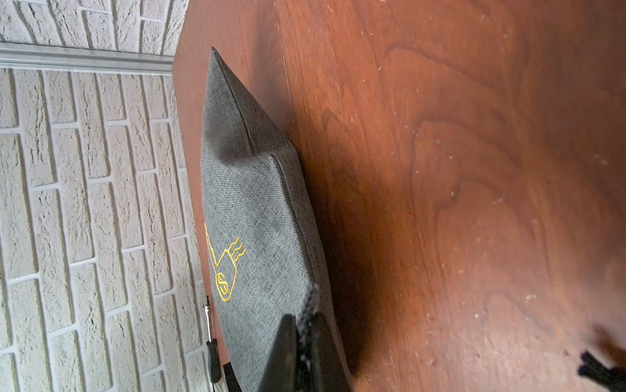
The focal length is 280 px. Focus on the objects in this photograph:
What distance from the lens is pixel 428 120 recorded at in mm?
128

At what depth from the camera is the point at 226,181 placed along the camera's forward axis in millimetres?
203

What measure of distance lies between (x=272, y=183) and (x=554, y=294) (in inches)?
5.46

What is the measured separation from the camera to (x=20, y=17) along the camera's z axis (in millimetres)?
452

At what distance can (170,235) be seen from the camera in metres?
0.674

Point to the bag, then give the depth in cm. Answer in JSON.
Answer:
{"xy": [257, 208], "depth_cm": 18.7}

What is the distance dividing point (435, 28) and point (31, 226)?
75.0 cm

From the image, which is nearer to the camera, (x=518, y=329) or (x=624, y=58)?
(x=624, y=58)

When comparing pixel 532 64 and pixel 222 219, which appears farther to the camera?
pixel 222 219

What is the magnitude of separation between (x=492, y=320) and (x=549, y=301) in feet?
0.080

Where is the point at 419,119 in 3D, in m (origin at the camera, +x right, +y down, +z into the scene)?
(0.050, -0.034, 0.131)

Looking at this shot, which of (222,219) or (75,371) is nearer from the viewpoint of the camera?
(222,219)

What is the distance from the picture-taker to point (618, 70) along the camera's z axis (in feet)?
0.258

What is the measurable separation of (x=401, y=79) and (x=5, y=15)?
27.28 inches

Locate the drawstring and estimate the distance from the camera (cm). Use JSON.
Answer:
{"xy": [310, 303], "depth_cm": 8.8}

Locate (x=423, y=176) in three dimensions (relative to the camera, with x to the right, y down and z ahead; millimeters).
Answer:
(53, -9, 136)

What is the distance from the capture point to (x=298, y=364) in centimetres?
7.4

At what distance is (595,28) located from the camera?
3.16 inches

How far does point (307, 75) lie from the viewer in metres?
0.195
